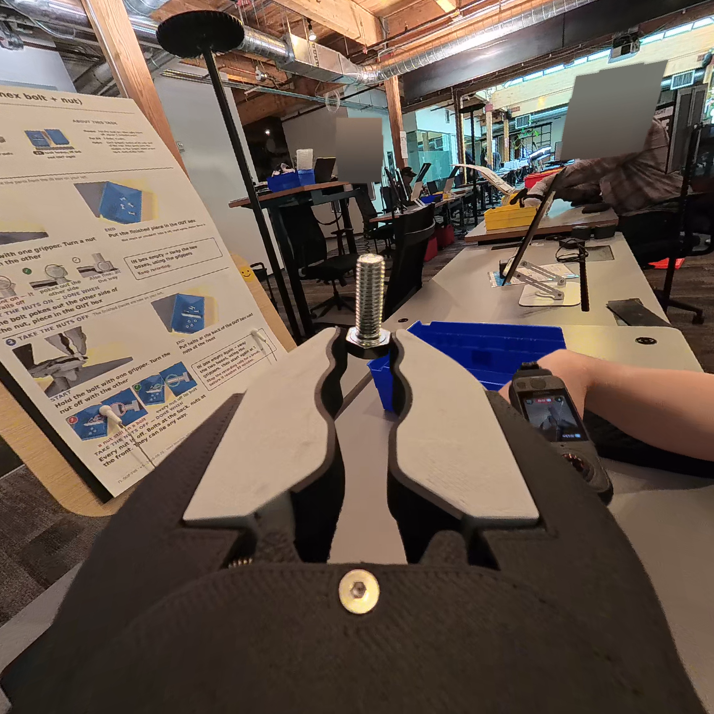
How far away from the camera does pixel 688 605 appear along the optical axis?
28.6 centimetres

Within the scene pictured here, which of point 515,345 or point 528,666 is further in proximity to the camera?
point 515,345

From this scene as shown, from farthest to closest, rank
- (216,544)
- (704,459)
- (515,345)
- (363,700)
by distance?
(515,345) → (704,459) → (216,544) → (363,700)

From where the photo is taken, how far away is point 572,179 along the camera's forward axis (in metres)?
1.86

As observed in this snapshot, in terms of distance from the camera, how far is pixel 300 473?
7.2 centimetres

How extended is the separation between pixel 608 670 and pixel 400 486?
0.04m

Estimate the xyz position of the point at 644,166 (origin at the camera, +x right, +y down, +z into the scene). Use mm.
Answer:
(1484, -982, 1686)

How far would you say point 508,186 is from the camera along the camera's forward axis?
216.7 centimetres

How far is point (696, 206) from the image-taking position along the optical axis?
5.596ft

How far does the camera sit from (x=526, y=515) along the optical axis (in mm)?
63

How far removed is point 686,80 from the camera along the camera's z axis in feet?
15.06

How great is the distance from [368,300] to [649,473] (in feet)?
1.60

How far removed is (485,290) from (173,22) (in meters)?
1.81

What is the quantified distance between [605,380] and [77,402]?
567mm

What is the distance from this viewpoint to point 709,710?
0.23 metres

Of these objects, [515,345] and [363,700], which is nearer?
[363,700]

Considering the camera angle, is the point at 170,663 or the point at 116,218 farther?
the point at 116,218

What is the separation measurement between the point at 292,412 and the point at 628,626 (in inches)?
2.90

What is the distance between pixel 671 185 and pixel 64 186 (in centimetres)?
243.7

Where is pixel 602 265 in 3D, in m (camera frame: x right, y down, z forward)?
(0.921, -0.344, 1.234)

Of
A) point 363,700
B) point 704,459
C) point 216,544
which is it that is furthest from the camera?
point 704,459

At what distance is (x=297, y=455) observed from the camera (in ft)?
0.25

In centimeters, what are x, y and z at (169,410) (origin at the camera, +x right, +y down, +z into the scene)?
(-22.0, 6.3, 40.8)
